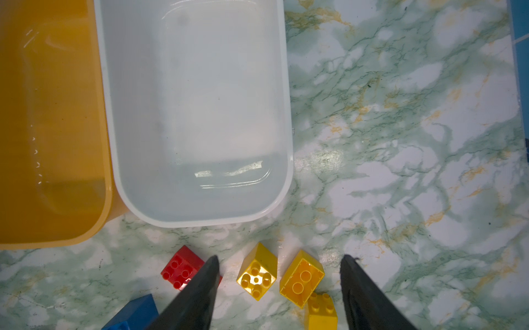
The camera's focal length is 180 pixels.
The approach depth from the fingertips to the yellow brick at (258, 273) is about 6.2 centimeters.
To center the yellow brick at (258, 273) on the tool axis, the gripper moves 2.0 centimeters left and 9.8 centimeters down.
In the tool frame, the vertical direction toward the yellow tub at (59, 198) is down.
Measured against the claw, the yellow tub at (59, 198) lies left.
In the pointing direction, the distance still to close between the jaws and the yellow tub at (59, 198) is 12.8 centimeters.
